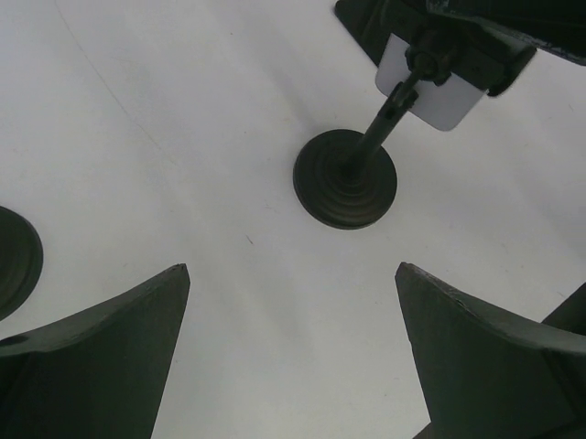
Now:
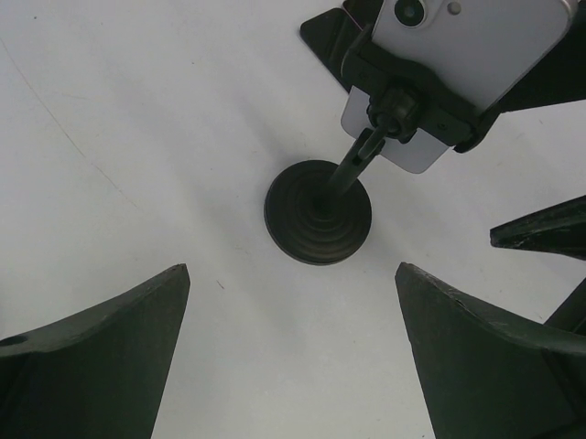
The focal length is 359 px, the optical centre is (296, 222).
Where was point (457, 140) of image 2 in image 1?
[490, 83]
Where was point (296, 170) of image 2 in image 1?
[325, 138]
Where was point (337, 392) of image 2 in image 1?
[357, 350]
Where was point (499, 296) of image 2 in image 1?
[521, 271]
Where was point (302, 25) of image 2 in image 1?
[337, 2]
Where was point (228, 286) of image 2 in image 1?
[257, 243]
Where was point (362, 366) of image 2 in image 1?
[382, 327]
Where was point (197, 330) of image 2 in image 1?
[226, 281]
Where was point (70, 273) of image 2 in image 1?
[111, 221]
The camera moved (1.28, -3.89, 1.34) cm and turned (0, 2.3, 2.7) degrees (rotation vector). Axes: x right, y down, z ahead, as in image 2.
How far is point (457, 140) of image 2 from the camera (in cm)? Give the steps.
Same point in image 1: (490, 83)
Lens distortion: small
With the camera's turn undone = (490, 83) rotated by (0, -2.3, -2.7) degrees = (465, 77)
Disparity in y = 77 − 140 = -63 px
Pixels from centre = 77 − 222 = -145 px
Depth = (focal length × move down − pixels from centre × move ahead) / disparity = (359 × (-3.89) − (-145) × 1.34) / (-63) = (-1396.51 − (-194.3)) / (-63) = -1202.21 / (-63) = 19.1 cm
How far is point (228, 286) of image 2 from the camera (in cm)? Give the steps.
Same point in image 1: (257, 243)
Lens distortion: small
With the camera's turn undone = (257, 243) rotated by (0, -2.3, -2.7) degrees = (243, 245)
Disparity in y = 245 − 286 = -41 px
Pixels from centre = 245 − 222 = 23 px
Depth = (focal length × move down − pixels from centre × move ahead) / disparity = (359 × (-3.89) − 23 × 1.34) / (-41) = (-1396.51 − 30.82) / (-41) = -1427.33 / (-41) = 34.8 cm
